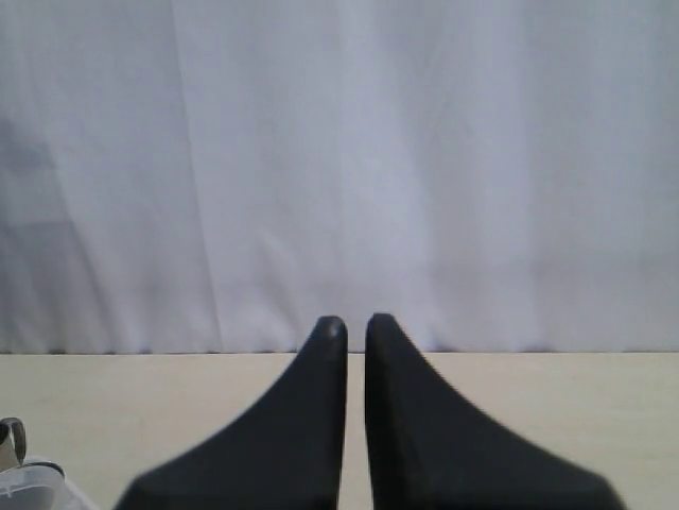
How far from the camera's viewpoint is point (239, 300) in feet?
2.417

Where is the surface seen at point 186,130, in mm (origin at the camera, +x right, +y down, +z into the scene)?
(-196, -133, 676)

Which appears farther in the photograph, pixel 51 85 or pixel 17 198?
pixel 17 198

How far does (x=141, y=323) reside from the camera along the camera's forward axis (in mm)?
796

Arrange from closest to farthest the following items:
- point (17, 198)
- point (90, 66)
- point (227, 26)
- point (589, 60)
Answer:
point (589, 60) < point (227, 26) < point (90, 66) < point (17, 198)

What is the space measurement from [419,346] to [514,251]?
0.583 feet

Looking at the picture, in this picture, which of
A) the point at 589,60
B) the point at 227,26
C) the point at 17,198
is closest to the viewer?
the point at 589,60

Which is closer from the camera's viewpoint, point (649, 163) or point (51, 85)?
point (649, 163)

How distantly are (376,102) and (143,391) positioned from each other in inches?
19.04

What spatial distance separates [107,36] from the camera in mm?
661

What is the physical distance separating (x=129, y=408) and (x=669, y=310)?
65.8 centimetres

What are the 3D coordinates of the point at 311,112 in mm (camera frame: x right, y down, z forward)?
(-33, -146, 626)

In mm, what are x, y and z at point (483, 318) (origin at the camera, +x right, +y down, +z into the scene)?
(181, 105, 657)

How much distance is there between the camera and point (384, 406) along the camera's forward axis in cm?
8.4

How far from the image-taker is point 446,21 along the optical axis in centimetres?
56.1

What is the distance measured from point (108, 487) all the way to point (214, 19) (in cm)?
52.1

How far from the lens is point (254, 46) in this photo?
24.39 inches

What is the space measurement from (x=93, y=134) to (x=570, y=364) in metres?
0.671

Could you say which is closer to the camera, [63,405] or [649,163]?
[649,163]

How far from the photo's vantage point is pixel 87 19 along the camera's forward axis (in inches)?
25.97

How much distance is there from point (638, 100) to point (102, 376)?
2.515 feet

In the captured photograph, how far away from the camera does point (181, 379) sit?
2.362 ft

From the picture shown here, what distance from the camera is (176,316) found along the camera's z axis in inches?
30.55
